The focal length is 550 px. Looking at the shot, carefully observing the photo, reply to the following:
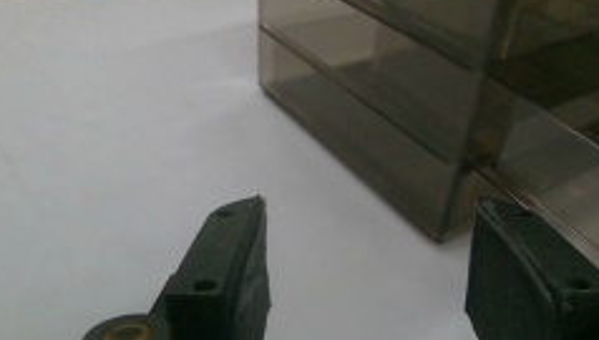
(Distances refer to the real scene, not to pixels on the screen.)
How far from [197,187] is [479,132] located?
10.9 cm

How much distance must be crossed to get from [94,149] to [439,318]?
155 mm

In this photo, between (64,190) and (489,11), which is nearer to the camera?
(489,11)

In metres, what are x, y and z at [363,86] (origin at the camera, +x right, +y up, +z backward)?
(0.024, 0.031, -0.208)

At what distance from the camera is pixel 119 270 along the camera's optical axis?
0.594 ft

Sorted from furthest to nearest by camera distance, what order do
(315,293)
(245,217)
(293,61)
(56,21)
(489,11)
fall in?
(56,21) → (293,61) → (315,293) → (489,11) → (245,217)

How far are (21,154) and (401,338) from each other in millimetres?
170

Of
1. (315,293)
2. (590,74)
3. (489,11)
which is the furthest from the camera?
(590,74)

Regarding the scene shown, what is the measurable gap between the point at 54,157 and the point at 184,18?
0.151 meters

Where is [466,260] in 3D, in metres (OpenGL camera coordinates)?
(0.060, -0.033, -0.192)

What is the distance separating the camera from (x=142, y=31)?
328mm

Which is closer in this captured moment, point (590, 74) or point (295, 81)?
point (590, 74)

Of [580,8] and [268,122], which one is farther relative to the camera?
[268,122]

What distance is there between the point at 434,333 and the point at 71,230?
0.129 m

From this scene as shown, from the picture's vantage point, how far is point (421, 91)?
0.182 meters

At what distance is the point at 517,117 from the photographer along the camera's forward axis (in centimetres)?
17.9

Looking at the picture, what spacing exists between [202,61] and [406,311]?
0.614 feet

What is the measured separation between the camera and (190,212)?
8.08 inches

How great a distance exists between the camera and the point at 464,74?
0.165m

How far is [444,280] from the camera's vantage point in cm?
18.4

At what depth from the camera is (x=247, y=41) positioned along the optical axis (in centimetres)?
32.7

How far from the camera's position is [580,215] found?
0.708 ft

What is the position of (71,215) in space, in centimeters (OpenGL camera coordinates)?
(-8.3, -1.7, -20.1)
